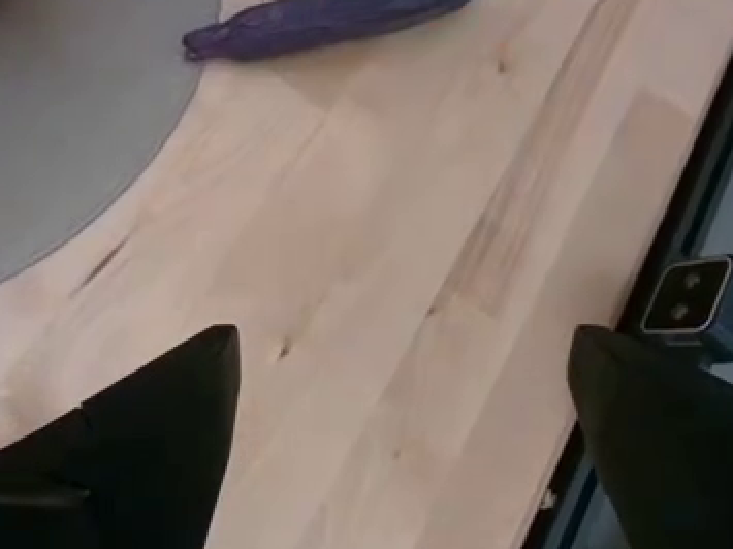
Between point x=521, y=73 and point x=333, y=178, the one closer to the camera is point x=333, y=178.
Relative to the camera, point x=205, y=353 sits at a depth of 0.092 m.
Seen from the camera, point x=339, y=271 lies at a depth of 0.318 m.
